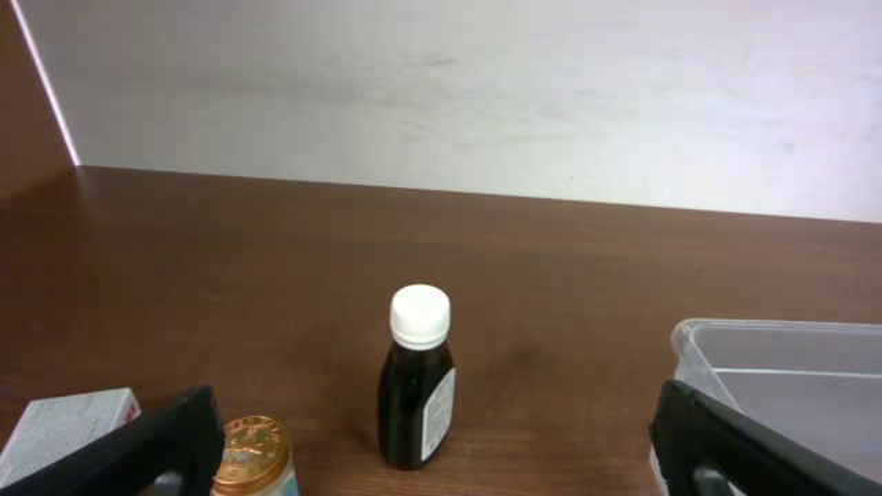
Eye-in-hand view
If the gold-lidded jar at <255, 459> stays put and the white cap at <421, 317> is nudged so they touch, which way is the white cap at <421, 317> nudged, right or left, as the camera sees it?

Left.

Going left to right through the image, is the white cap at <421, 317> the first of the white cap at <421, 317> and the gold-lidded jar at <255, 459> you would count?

No.

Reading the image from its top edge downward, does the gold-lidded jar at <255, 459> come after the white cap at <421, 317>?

Yes.

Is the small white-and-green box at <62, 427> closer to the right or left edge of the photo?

Left.

